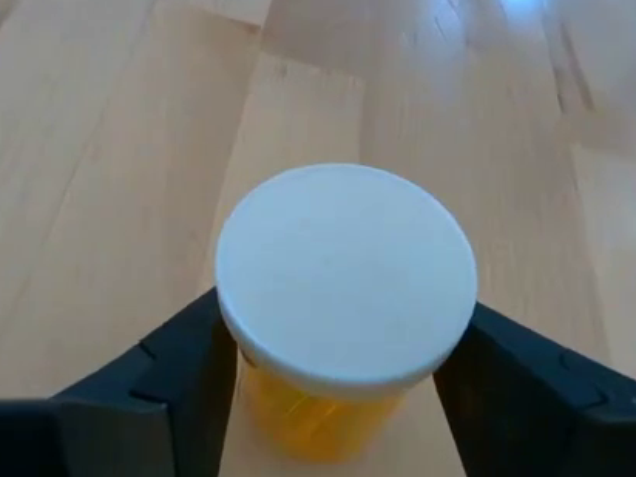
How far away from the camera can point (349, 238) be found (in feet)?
0.292

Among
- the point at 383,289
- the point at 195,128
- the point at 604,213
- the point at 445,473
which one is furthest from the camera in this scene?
the point at 604,213

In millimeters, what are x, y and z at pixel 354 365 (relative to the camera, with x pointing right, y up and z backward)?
(5, -19, -77)

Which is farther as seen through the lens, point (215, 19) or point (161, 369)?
point (215, 19)

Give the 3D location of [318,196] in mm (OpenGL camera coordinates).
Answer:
(0, 8, -93)

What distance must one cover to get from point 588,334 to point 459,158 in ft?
0.282

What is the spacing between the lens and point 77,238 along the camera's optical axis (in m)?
0.159

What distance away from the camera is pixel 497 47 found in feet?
0.878

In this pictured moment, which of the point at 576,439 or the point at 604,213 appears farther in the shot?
the point at 604,213

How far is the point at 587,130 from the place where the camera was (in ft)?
0.820

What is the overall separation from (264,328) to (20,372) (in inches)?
3.79

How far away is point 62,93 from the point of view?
7.29 inches

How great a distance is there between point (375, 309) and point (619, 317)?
158mm

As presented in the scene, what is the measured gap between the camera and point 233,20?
230 millimetres

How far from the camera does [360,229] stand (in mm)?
90

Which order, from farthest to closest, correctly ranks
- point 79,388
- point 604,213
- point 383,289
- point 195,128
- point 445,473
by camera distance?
point 604,213 > point 195,128 > point 445,473 > point 383,289 > point 79,388

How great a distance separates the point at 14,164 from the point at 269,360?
139 millimetres

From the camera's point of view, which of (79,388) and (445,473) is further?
(445,473)

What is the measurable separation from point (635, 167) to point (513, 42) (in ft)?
0.295

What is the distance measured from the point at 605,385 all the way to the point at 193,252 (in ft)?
0.421

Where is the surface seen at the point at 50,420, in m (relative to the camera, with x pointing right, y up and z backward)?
(-0.020, -0.014, -0.037)

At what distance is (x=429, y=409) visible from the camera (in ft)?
0.525

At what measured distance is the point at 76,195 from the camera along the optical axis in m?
0.166
